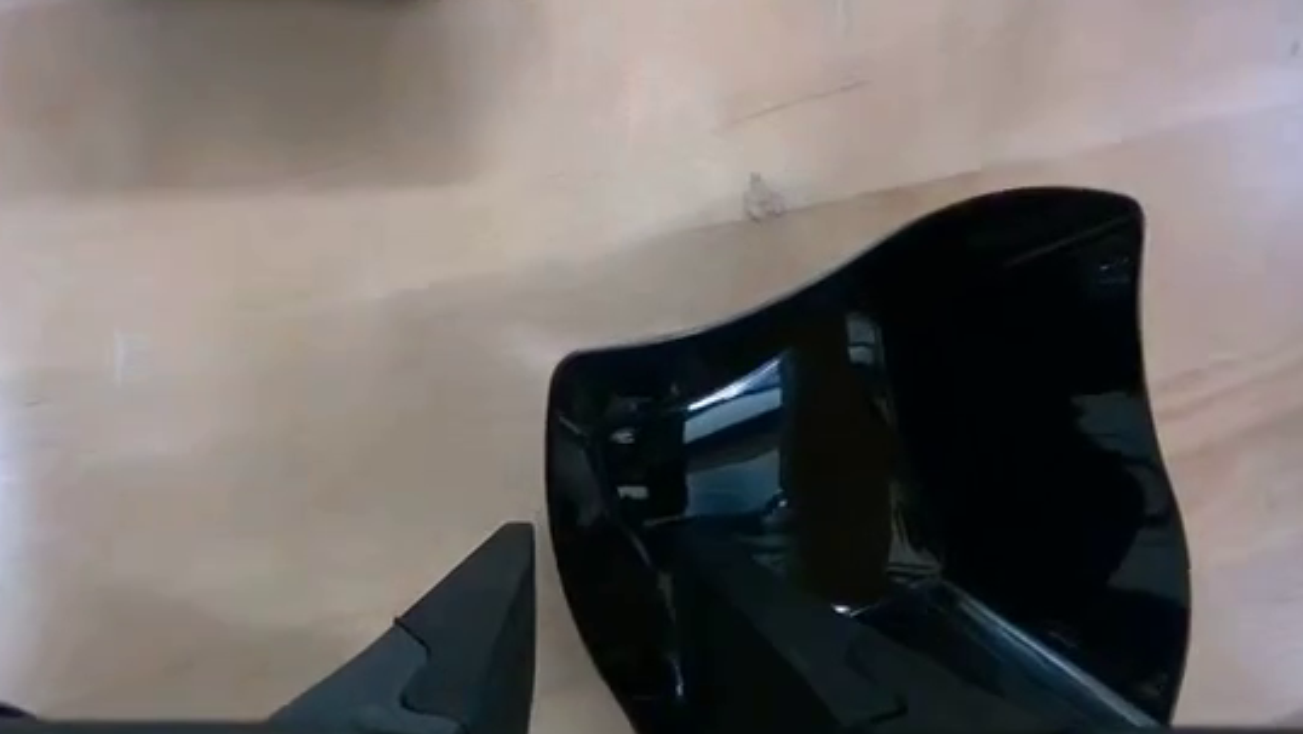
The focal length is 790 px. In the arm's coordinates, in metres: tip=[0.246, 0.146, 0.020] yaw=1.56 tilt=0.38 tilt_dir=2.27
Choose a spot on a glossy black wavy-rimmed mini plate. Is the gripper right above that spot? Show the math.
Glossy black wavy-rimmed mini plate: pixel (928, 449)
Spot straight below the gripper: (578, 539)
Error right in the image ≈ 0.063 m
Error up in the image ≈ 0.013 m
Image right, in the arm's axes = (cos(yaw), sin(yaw)) = (cos(1.56), sin(1.56)) = (0.011, 1.000)
Image up, in the arm's axes = (-sin(yaw), cos(yaw)) = (-1.000, 0.011)
Move = error right × image right + error up × image up = 0.063 × (0.011, 1.000) + 0.013 × (-1.000, 0.011) = (-0.012, 0.063) m
Target = tip + move = (0.246, 0.146) + (-0.012, 0.063) = (0.234, 0.209) m
Length of the move = √((-0.012)² + 0.063²) = 0.064 m
Lined up (within 0.02 m)? 0.064 ≥ 0.02, so no
